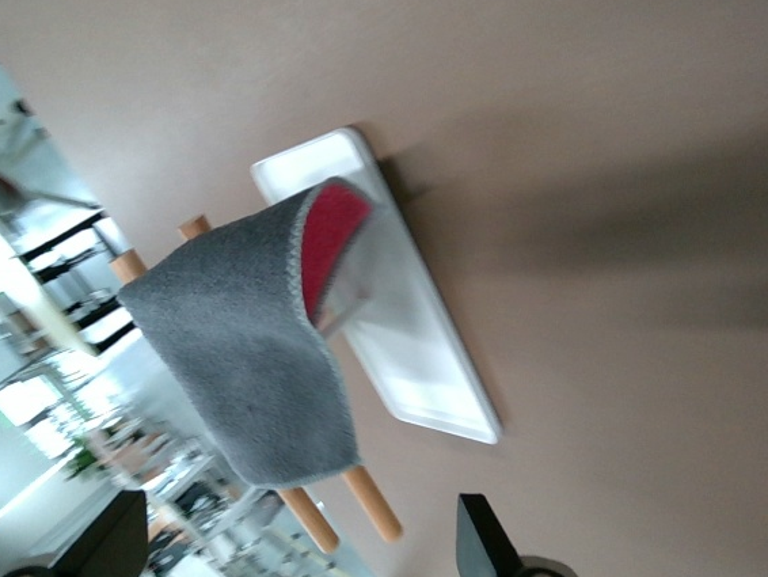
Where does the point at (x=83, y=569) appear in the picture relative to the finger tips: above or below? Below.
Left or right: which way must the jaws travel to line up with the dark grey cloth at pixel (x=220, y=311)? Left.
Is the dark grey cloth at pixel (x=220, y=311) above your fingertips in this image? Yes.
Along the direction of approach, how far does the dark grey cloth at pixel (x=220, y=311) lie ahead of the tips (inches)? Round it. About 3 in.
